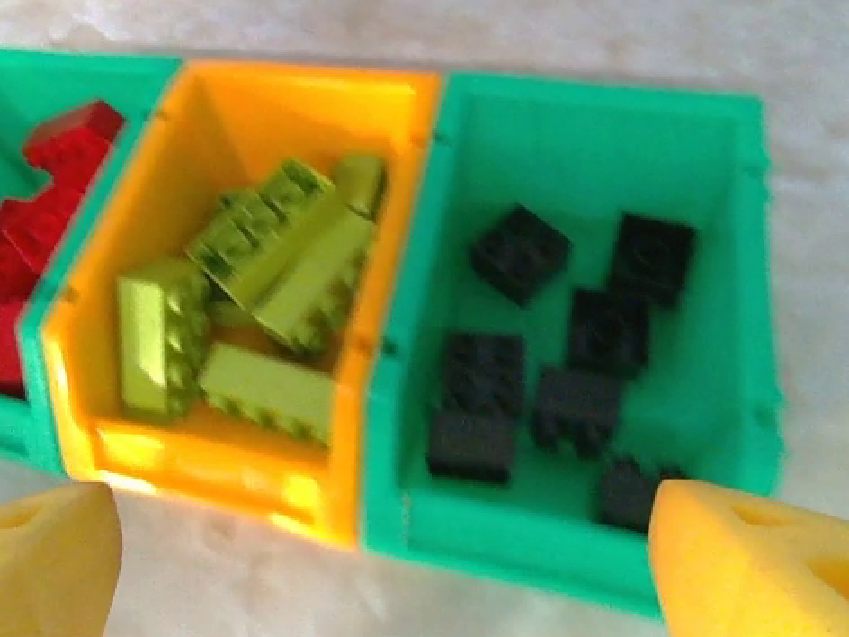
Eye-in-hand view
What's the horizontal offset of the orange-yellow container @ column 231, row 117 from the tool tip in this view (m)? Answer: left by 0.070
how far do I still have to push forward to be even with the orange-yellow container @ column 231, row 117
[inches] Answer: 10.2
